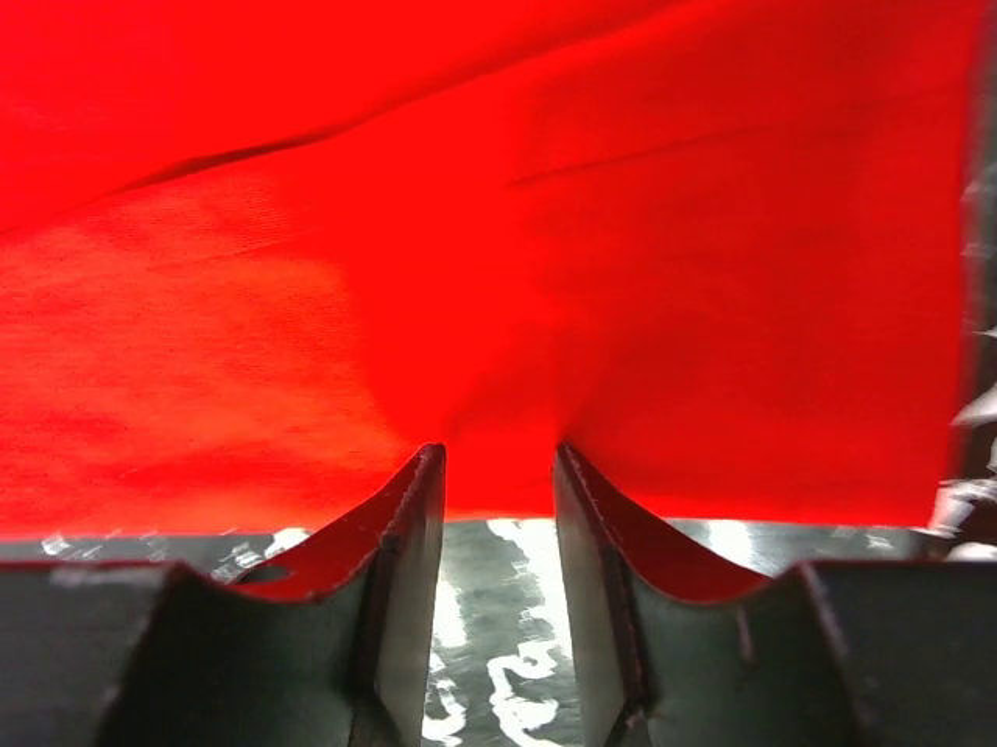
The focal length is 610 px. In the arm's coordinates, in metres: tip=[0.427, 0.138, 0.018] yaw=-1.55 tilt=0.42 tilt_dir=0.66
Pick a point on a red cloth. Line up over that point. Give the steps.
Red cloth: pixel (645, 232)
Going straight down, the gripper lands at: (499, 455)
Error right in the picture ≈ 0.029 m
Error up in the picture ≈ 0.058 m
Picture right, in the arm's axes = (cos(yaw), sin(yaw)) = (cos(-1.55), sin(-1.55)) = (0.021, -1.000)
Picture up, in the arm's axes = (-sin(yaw), cos(yaw)) = (1.000, 0.021)
Move = error right · picture right + error up · picture up = 0.029 · (0.021, -1.000) + 0.058 · (1.000, 0.021) = (0.059, -0.028) m
New position = tip + move = (0.427, 0.138) + (0.059, -0.028) = (0.486, 0.110) m
Distance to move = √(0.059² + (-0.028)²) = 0.065 m
Lined up to begin with (within 0.02 m)? 0.065 ≥ 0.02, so no
